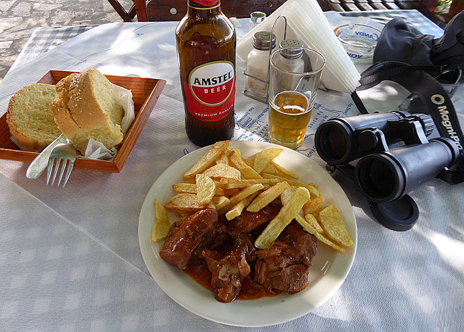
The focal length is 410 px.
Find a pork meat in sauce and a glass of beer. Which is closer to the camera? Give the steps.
Pork meat in sauce: at (241, 251), depth ≈ 41.9 cm
Glass of beer: at (292, 92), depth ≈ 56.3 cm
Depths: 41.9 < 56.3
Answer: pork meat in sauce
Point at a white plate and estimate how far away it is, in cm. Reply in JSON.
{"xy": [261, 307], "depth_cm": 39.1}
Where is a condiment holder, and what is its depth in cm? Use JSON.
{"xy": [256, 74], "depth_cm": 64.6}
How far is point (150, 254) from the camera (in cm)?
42.2
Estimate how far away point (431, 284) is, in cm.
44.0
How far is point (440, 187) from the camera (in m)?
0.533
